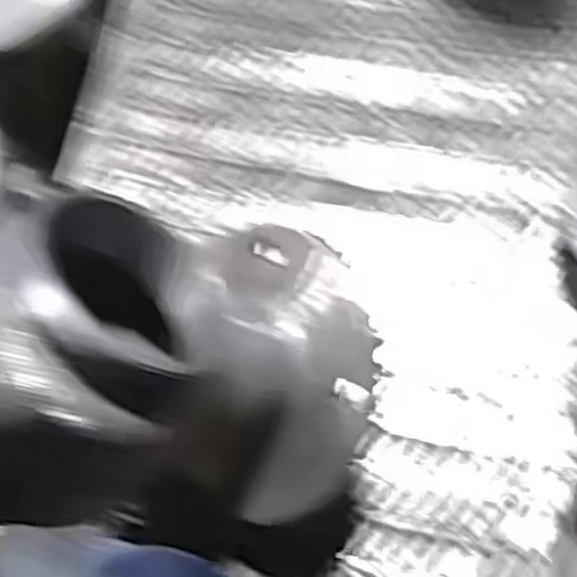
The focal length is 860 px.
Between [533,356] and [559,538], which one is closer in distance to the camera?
[559,538]

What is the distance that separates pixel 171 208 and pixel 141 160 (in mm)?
46

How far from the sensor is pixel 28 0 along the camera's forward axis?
624 millimetres

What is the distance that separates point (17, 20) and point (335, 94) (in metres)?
0.23

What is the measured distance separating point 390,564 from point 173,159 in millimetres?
331

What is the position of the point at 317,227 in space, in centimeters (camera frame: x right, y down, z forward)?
(2.1, -4.0, 62.3)

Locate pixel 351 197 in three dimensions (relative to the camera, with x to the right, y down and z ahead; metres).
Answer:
(0.045, -0.062, 0.630)

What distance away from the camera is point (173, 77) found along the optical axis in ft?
2.24

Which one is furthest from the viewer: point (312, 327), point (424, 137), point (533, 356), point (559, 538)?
point (424, 137)

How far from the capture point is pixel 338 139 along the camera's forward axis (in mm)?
654

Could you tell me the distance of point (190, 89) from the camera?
0.68m

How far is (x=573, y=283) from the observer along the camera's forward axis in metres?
0.59

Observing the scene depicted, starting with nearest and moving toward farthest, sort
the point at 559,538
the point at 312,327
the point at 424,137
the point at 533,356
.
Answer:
the point at 312,327 → the point at 559,538 → the point at 533,356 → the point at 424,137

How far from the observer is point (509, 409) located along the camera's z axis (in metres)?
0.57

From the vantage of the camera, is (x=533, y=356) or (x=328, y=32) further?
(x=328, y=32)

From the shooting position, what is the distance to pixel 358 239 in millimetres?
620

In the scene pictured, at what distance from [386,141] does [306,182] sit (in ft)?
0.22

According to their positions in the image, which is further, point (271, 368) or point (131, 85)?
point (131, 85)

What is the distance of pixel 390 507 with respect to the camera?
54.4 centimetres

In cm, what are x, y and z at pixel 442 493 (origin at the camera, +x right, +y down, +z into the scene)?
(10.0, 13.3, 54.5)

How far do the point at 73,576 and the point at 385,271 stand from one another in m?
0.41

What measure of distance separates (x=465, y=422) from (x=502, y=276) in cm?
10.5

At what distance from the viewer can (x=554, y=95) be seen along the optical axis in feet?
2.16
